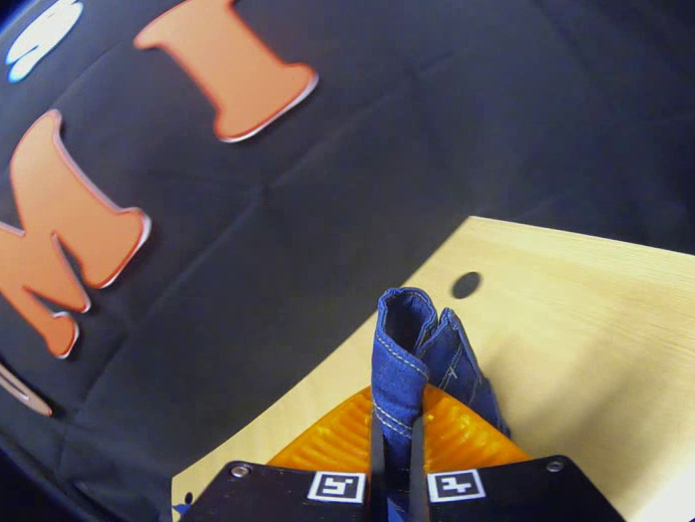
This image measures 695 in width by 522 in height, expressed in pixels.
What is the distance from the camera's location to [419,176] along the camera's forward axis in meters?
0.498

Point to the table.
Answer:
(649, 381)

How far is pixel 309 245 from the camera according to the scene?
48.5 cm

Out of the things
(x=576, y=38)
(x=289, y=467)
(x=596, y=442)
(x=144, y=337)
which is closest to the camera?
(x=289, y=467)

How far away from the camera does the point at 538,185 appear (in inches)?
18.71

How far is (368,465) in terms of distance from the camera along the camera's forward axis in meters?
0.073

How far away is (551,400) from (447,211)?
15.78 inches

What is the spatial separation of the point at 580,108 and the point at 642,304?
35.8 centimetres

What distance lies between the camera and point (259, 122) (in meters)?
0.383

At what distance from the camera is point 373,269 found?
1.777 ft

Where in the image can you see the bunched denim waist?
(413, 346)

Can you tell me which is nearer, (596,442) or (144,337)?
(596,442)

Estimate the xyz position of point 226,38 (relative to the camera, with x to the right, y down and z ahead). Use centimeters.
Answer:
(-17.4, -32.2, 30.4)

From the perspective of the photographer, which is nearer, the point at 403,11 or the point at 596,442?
the point at 596,442

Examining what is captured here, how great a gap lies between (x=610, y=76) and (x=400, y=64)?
13.00 inches

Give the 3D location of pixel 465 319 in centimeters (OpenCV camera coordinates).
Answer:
(16.5, 9.6, 42.6)

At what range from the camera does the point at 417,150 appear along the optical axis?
1.552ft

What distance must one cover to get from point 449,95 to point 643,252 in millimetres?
382

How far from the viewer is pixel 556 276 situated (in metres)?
0.357
